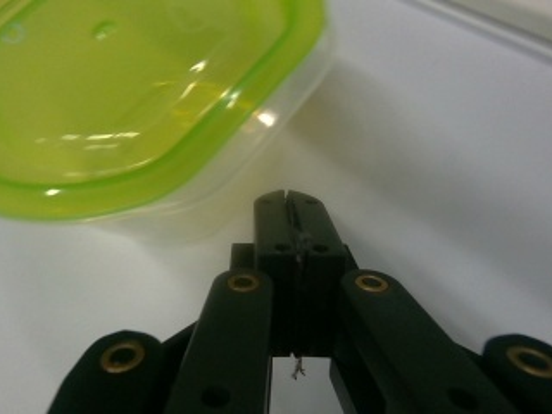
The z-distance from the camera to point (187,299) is 0.12 m.
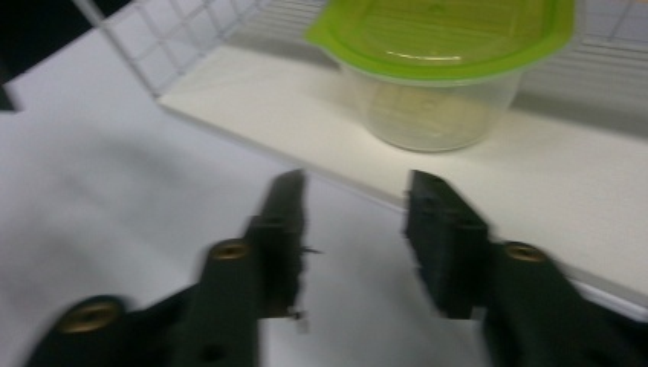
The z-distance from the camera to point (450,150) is 0.17 m.
